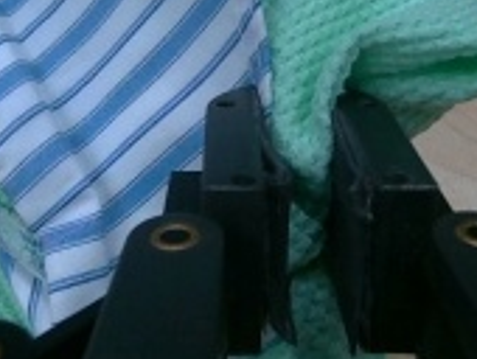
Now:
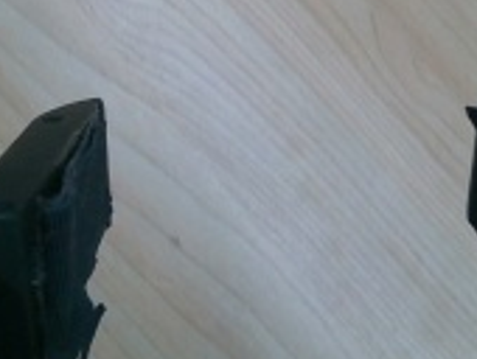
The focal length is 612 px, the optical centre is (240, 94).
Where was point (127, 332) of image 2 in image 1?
hidden
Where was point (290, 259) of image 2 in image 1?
hidden
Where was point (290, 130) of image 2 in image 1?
out of view
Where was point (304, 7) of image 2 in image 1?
out of view
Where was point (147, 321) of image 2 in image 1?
hidden
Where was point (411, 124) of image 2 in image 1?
out of view
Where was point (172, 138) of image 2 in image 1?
out of view
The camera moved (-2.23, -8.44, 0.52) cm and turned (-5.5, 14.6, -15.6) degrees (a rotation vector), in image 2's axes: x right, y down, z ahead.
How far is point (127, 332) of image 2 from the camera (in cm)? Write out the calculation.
Same point in image 1: hidden, so can't triangulate
Estimated depth ≈ 18.1 cm
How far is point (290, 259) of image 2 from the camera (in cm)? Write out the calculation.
Same point in image 1: hidden, so can't triangulate
Estimated depth ≈ 20.2 cm
